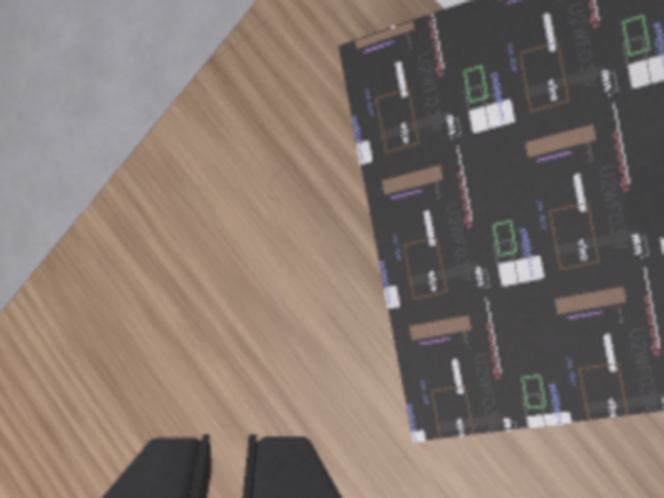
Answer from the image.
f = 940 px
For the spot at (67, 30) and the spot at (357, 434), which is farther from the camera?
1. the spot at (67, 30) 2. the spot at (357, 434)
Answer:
1. the spot at (67, 30)
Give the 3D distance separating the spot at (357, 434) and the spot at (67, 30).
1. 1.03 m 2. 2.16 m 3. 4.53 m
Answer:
1. 1.03 m
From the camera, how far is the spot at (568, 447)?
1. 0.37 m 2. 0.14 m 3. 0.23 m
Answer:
1. 0.37 m
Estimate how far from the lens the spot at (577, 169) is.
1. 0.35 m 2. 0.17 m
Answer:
1. 0.35 m
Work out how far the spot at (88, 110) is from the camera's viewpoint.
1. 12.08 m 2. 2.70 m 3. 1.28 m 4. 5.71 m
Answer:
3. 1.28 m
